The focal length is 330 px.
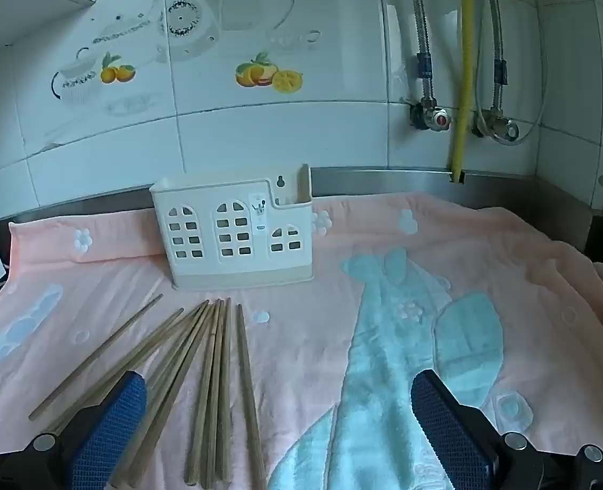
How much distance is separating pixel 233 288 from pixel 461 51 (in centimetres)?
52.3

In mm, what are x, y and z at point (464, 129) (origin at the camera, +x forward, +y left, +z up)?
(475, -271, 197)

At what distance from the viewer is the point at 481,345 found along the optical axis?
11.80 inches

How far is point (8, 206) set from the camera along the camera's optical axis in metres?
0.486

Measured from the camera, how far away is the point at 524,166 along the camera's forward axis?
0.518m

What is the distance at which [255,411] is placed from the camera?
0.799 feet

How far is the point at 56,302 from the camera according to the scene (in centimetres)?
39.5

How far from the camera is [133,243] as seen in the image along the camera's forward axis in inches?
19.37

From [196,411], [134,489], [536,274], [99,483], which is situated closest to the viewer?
[99,483]

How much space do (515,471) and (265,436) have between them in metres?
0.216

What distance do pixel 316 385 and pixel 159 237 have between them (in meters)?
0.353

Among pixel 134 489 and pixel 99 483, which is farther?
pixel 134 489

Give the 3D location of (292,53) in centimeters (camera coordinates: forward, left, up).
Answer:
(43.4, 0.7, 29.0)

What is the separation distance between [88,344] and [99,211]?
273 millimetres

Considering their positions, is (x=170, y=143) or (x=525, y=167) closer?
(x=170, y=143)

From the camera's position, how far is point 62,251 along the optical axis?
491mm

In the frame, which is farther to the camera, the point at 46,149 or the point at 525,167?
the point at 525,167

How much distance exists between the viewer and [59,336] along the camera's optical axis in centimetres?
32.2

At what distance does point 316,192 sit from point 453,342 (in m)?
0.301

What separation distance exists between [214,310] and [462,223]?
1.331ft

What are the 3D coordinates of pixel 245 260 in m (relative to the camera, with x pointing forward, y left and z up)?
(0.403, 0.069, -0.018)

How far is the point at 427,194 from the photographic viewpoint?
51.0 centimetres

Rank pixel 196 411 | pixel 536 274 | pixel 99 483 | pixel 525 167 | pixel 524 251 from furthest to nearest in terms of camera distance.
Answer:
pixel 525 167
pixel 524 251
pixel 536 274
pixel 196 411
pixel 99 483
